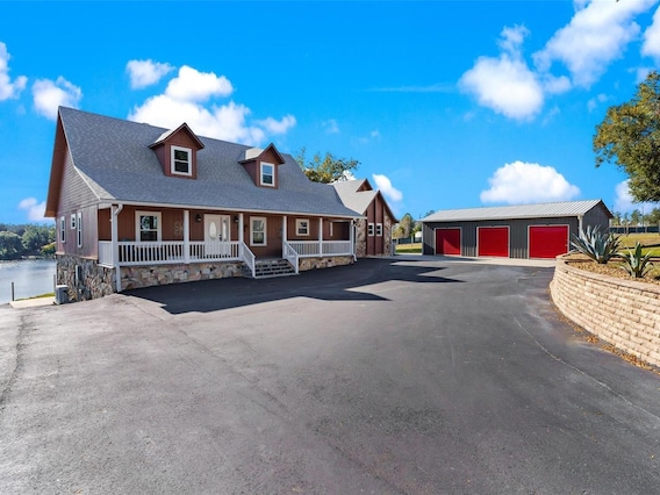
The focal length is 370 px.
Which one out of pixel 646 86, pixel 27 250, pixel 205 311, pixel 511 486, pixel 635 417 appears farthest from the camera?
pixel 27 250

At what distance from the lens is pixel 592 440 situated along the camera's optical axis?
3649 millimetres

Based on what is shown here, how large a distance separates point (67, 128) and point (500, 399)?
19919 mm

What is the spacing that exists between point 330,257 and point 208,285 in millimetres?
8499

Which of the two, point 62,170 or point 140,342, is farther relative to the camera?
point 62,170

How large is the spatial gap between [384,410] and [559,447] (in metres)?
1.78

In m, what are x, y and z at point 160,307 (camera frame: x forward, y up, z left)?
(10.38, -1.66, 4.67)

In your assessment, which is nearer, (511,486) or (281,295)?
(511,486)

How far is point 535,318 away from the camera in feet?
28.6

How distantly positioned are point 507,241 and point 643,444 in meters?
25.6

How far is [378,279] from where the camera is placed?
51.7 feet

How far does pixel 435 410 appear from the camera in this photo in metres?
4.28

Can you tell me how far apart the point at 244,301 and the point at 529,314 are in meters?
7.85

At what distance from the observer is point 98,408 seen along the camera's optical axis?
4.49 m

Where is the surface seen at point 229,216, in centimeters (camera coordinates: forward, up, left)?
(1831, 151, 492)

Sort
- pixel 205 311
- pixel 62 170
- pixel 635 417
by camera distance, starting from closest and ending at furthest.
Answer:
1. pixel 635 417
2. pixel 205 311
3. pixel 62 170

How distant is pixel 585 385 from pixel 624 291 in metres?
2.78

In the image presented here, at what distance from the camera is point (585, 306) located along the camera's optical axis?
8.08 m

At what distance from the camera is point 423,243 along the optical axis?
3253cm

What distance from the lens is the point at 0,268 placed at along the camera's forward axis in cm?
4294

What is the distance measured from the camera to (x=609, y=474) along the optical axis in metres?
3.13

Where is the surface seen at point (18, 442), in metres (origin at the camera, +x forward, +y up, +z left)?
(3.79, -1.95, 3.11)

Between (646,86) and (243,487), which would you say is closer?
(243,487)
